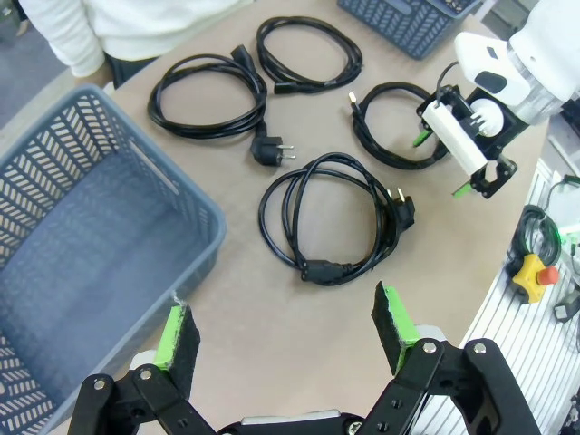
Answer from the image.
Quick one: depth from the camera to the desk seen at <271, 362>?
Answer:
343 millimetres.
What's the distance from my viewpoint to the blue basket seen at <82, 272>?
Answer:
328 millimetres.
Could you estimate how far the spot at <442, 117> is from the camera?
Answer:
272 millimetres.
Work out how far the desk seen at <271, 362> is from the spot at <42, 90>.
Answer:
1815 millimetres.
